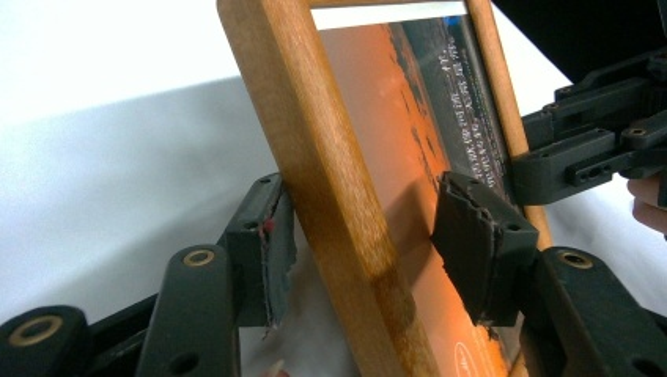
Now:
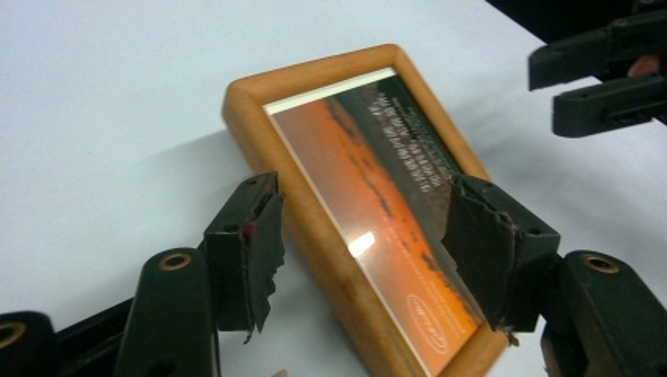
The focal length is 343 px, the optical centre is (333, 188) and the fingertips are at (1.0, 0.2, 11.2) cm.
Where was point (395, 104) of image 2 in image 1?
[463, 59]
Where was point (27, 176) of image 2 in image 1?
out of view
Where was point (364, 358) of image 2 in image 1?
out of view
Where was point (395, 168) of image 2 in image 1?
[457, 157]
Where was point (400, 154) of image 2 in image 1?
[463, 137]
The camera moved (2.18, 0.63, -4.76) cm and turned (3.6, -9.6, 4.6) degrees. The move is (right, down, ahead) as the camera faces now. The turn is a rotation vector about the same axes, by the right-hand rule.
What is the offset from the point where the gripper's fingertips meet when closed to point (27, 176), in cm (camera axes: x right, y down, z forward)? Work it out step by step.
Match in image 1: out of view, so can't triangulate
Depth ≈ 16.7 cm
Right of the camera ≈ -15.1 cm
Down from the camera ≈ -0.6 cm
Offset = (right, down, depth) − fingertips = (-15.1, -0.6, 16.7) − (1.0, 0.2, 11.2) = (-16.1, -0.8, 5.5) cm
Is that point where the fingertips would close? no
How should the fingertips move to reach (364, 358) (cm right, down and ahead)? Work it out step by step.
Match in image 1: out of view, so can't triangulate
Depth ≈ 14.5 cm
Right of the camera = (x − centre x) × depth / focal length = (364 − 333) × 14.5 / 343 = 1.3 cm
Down from the camera = (y − centre y) × depth / focal length = (358 − 188) × 14.5 / 343 = 7.2 cm
Offset = (right, down, depth) − fingertips = (1.3, 7.2, 14.5) − (1.0, 0.2, 11.2) = (0.3, 7.0, 3.3) cm
Is that point where the fingertips would close? no
